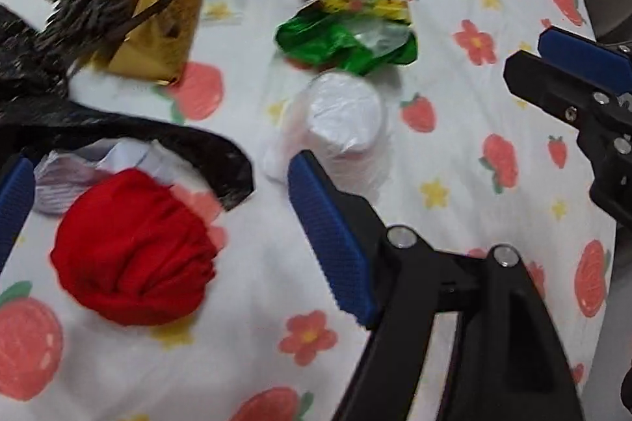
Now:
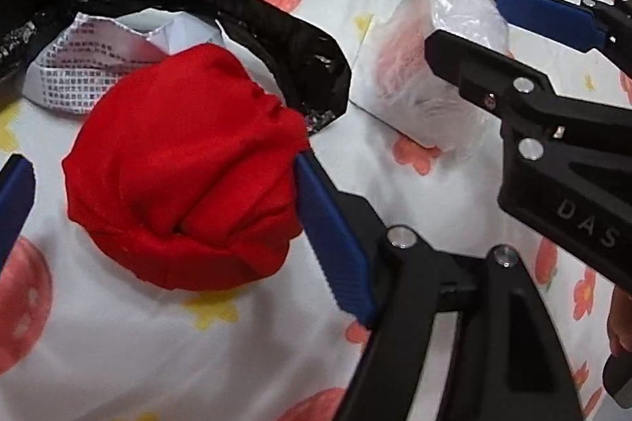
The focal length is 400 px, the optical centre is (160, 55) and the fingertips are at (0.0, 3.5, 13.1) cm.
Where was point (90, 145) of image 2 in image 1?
[68, 242]
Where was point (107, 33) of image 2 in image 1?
[72, 164]
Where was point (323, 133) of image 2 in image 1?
[243, 204]
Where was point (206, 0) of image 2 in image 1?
[138, 128]
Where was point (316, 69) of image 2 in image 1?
[226, 163]
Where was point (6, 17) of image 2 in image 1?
[2, 154]
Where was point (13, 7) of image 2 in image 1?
[6, 146]
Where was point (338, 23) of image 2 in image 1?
[252, 114]
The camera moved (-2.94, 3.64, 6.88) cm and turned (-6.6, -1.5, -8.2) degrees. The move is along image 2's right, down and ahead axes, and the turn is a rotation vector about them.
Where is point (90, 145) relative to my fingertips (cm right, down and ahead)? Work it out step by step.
In image 1: (68, 242)
Lens distortion: too large to triangulate
Depth: about 11.8 cm
Right of the camera = (x - centre x) * depth / focal length = (90 - 160) * 11.8 / 400 = -2.1 cm
Down from the camera = (y - centre y) * depth / focal length = (145 - 55) * 11.8 / 400 = 2.7 cm
From the fingertips = (right, down, depth) - fingertips = (-2.1, 2.7, 11.8) - (0.0, 3.5, 13.1) = (-2.1, -0.8, -1.3) cm
Is that point where the fingertips would close? maybe
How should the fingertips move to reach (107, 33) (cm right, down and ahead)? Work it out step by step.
In image 1: (72, 164)
Lens distortion: too large to triangulate
Depth: about 14.8 cm
Right of the camera = (x - centre x) * depth / focal length = (107 - 160) * 14.8 / 400 = -2.0 cm
Down from the camera = (y - centre y) * depth / focal length = (33 - 55) * 14.8 / 400 = -0.8 cm
From the fingertips = (right, down, depth) - fingertips = (-2.0, -0.8, 14.8) - (0.0, 3.5, 13.1) = (-2.0, -4.3, 1.7) cm
Is that point where the fingertips would close? no
